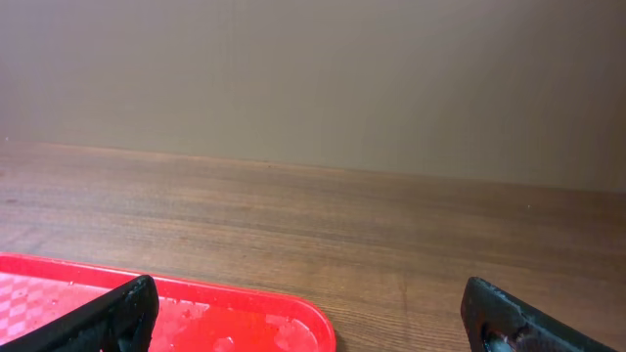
> To get my fingers lined up with the tray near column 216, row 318, which way and how far do I move sideways (centimetres)?
left 8.9 centimeters
> After a 6 centimeters push forward along its pointing axis, is the end effector still shy of the tray?
yes
> Up or down from the gripper's aim in the wrist cam: how far to the tray (centimetres)?
down 17.6 centimeters
